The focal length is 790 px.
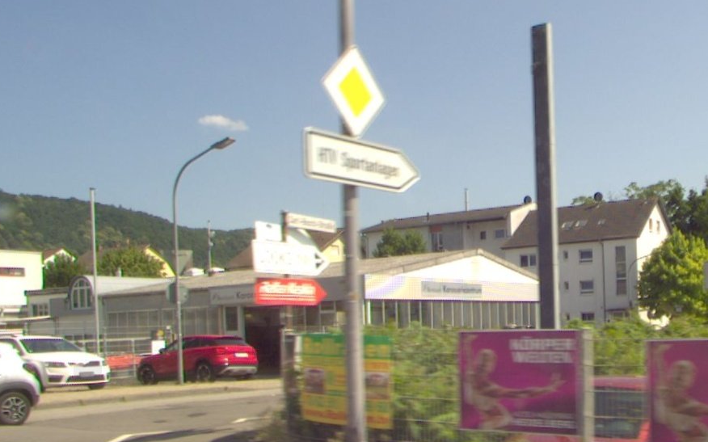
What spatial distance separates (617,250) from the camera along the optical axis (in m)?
67.0

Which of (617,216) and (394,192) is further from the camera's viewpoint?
(617,216)

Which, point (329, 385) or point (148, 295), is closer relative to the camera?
point (329, 385)

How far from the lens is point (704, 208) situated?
73.5 metres

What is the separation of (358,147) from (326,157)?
1.35 ft

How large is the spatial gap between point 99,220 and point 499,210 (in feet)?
187

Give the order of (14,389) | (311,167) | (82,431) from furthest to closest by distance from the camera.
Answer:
1. (14,389)
2. (82,431)
3. (311,167)

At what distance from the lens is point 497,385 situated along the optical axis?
6.59 meters

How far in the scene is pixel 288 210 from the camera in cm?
987

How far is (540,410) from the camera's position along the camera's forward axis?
20.6 feet

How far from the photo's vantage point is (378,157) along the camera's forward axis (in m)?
7.57

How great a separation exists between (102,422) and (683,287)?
5378 centimetres

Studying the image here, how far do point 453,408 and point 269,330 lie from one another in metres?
48.6

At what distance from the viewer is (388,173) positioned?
768 cm

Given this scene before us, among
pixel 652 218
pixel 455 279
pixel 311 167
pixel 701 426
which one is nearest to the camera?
pixel 701 426

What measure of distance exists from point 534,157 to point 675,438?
8.54m

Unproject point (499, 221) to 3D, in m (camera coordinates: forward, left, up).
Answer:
(78.60, -14.51, 0.15)

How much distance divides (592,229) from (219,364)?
5208cm

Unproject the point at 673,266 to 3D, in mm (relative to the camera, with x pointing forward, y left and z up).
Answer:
(59490, -25050, -3187)

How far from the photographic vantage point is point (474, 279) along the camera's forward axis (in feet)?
148

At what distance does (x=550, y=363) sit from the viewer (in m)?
6.29

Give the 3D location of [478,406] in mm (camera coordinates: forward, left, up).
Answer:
(6699, -1064, -1529)

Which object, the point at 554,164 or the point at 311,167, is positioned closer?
the point at 311,167
